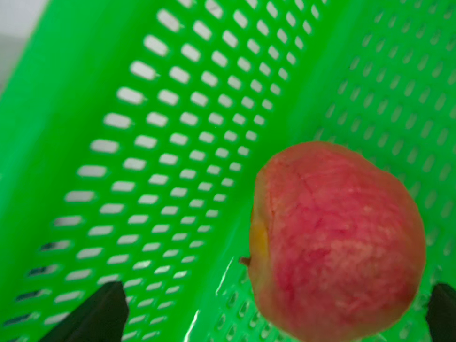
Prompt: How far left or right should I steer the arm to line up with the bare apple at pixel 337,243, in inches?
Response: 0.6 inches to the right

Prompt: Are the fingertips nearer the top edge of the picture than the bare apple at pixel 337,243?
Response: no

